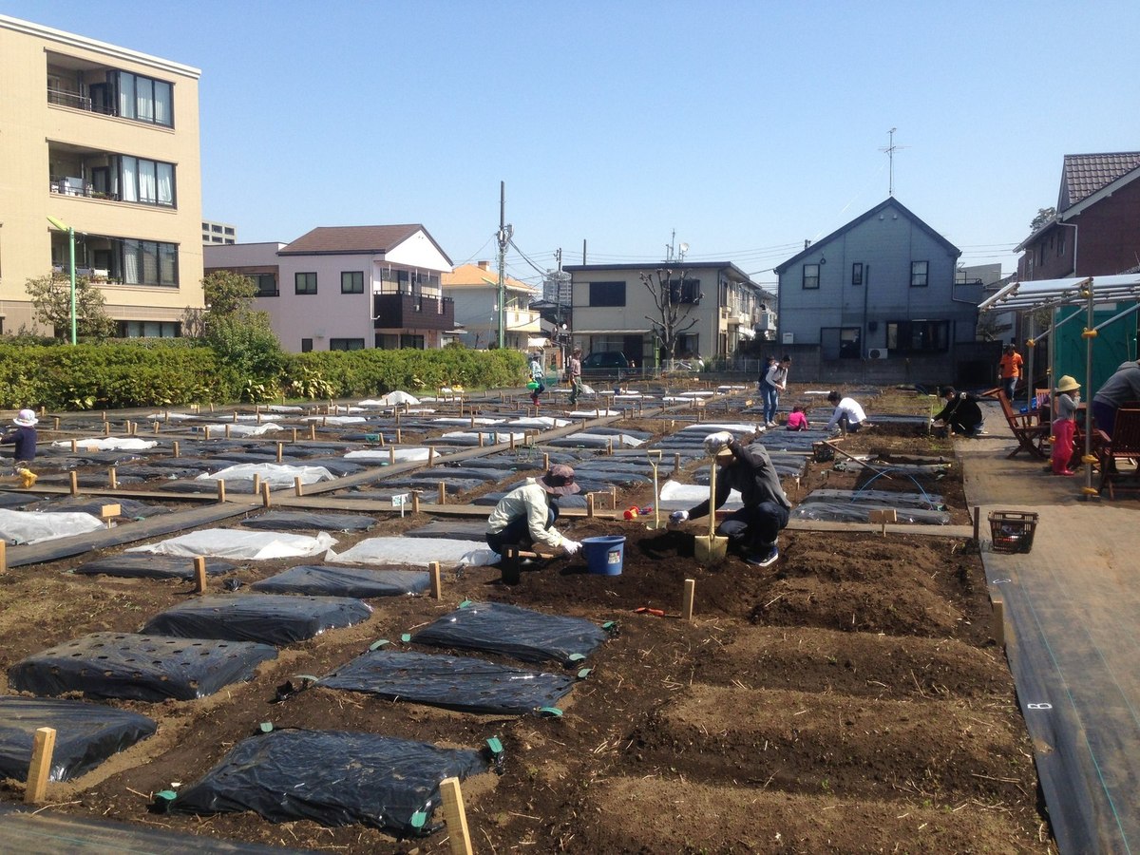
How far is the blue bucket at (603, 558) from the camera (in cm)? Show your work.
Edge pixels: (581, 552), (624, 552)
Real size ≈ 30.9 cm
Size in pixels = 624 - 581 = 43 px
Focal length ≈ 970 px
Distance = focal length × real size / size in pixels = 970 × 30.9 / 43 = 697.0 cm
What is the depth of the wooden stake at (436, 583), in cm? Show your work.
Edge pixels: (434, 561), (436, 600)
Real size ≈ 27.3 cm
Size in pixels = √((436 - 434)² + (600 - 561)²) = 39 px
Distance = focal length × real size / size in pixels = 970 × 27.3 / 39 = 679.0 cm
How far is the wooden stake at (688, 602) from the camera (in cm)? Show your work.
Edge pixels: (690, 578), (687, 620)
Real size ≈ 26.7 cm
Size in pixels = √((690 - 687)² + (620 - 578)²) = 42 px
Distance = focal length × real size / size in pixels = 970 × 26.7 / 42 = 616.6 cm
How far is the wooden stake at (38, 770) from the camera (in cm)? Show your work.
Edge pixels: (47, 726), (34, 804)
Real size ≈ 31.2 cm
Size in pixels = √((47 - 34)² + (804 - 726)²) = 79 px
Distance = focal length × real size / size in pixels = 970 × 31.2 / 79 = 383.1 cm
